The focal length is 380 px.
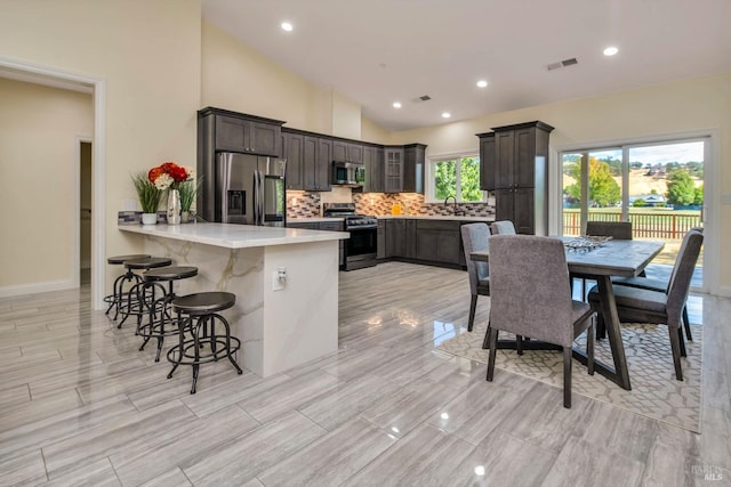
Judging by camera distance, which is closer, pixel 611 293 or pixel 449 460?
pixel 449 460

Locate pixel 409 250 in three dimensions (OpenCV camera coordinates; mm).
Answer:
(855, 133, 7430)

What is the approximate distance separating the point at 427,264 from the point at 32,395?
5880 mm

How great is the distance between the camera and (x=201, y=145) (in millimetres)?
4859

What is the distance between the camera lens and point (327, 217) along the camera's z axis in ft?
22.2

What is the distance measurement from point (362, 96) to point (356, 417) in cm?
597

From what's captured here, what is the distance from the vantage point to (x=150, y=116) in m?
4.37

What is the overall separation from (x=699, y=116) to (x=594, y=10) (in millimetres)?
2253

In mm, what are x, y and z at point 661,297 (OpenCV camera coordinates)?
(1961, 355, 2527)

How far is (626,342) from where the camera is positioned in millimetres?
3109

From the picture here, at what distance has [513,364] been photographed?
8.73 ft

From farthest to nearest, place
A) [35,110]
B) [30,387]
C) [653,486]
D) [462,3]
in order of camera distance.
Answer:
1. [35,110]
2. [462,3]
3. [30,387]
4. [653,486]

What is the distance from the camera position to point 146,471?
5.10 feet

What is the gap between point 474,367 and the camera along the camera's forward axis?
2.60m

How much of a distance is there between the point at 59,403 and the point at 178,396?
62 cm

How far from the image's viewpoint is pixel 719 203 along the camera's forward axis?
470 centimetres

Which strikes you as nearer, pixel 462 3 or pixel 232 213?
pixel 462 3

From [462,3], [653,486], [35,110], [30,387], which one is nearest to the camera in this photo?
[653,486]

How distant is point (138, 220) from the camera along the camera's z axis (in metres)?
4.33

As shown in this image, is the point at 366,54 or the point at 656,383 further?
the point at 366,54

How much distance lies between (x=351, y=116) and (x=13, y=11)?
15.1ft

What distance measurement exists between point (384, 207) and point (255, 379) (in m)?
5.96

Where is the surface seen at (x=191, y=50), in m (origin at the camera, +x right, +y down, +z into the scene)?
(-2.15, -2.38, 4.72)
